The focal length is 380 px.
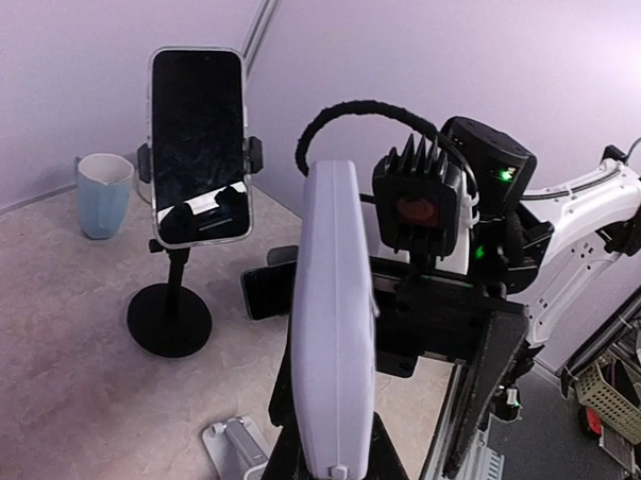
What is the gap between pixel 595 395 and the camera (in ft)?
2.030

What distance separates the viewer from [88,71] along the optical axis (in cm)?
48.2

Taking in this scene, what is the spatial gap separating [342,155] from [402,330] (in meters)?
0.638

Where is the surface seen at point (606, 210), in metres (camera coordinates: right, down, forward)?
(0.298, -0.031, 0.312)

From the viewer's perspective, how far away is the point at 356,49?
2.298 feet

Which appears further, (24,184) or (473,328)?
(24,184)

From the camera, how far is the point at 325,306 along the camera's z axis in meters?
0.061

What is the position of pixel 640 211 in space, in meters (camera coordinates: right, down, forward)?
(0.369, -0.033, 0.322)

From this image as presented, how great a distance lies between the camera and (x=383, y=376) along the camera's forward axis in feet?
1.755

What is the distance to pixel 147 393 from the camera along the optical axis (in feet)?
1.196

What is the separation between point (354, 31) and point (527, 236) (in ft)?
1.966

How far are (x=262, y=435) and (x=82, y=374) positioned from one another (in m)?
0.213

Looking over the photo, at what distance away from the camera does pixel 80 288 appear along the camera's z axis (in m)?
0.424

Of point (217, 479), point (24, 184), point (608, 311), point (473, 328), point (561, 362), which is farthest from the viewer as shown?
point (561, 362)

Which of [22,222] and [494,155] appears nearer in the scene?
[494,155]

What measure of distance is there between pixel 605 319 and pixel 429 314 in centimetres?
74.4

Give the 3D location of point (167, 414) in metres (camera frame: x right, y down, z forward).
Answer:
(-0.167, 0.189, 0.355)

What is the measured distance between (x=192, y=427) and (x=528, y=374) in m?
0.666

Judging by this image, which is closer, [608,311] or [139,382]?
[139,382]

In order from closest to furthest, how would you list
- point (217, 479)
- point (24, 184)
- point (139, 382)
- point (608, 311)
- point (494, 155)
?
1. point (494, 155)
2. point (217, 479)
3. point (139, 382)
4. point (24, 184)
5. point (608, 311)

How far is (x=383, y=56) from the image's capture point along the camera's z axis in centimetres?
68.3

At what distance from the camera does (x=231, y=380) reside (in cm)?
42.7

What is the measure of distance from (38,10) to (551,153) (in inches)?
33.92
